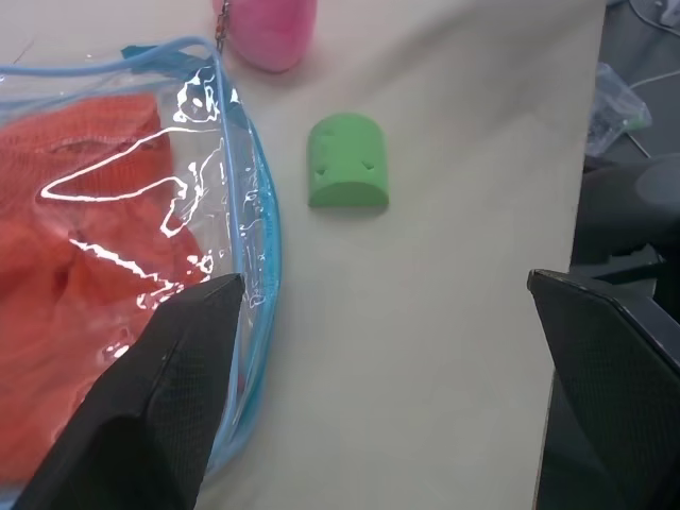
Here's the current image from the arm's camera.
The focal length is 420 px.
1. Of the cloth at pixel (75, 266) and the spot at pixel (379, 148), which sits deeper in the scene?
The spot at pixel (379, 148) is the farther one.
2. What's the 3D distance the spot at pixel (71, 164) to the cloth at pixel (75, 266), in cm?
Somewhere around 5 cm.
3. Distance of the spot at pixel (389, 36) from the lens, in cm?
Estimated at 30 cm.
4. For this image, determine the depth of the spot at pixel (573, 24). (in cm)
It's about 31 cm away.
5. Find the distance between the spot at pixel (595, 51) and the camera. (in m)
Approximately 0.30 m.
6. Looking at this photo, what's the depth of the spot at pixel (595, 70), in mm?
Its depth is about 291 mm.
